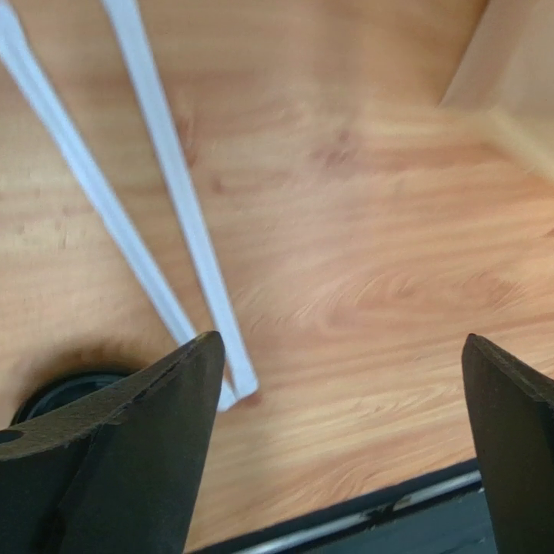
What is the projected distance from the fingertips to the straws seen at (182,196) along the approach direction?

0.126 meters from the fingertips.

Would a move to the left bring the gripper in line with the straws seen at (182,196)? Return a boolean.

True

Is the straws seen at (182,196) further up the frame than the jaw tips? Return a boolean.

True.

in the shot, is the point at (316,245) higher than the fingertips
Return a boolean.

True.

